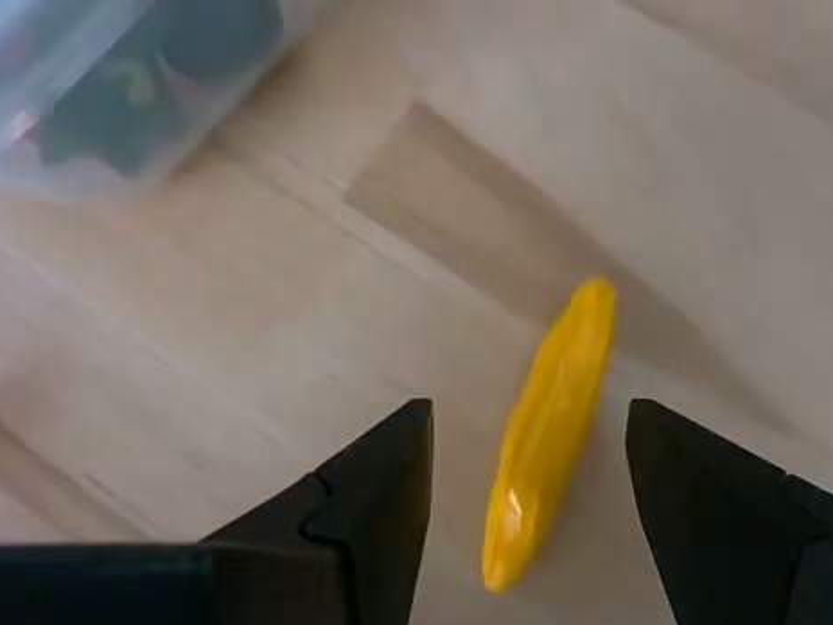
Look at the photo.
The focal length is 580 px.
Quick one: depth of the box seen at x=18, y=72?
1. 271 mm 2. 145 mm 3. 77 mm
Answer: 3
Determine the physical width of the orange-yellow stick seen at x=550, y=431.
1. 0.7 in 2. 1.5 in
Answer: 1
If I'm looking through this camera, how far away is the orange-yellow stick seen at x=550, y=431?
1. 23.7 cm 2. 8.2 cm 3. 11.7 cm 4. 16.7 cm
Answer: 3
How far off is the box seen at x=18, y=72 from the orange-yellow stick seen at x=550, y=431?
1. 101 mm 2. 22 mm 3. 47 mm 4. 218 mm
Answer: 1
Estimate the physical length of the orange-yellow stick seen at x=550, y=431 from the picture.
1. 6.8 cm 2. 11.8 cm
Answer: 1
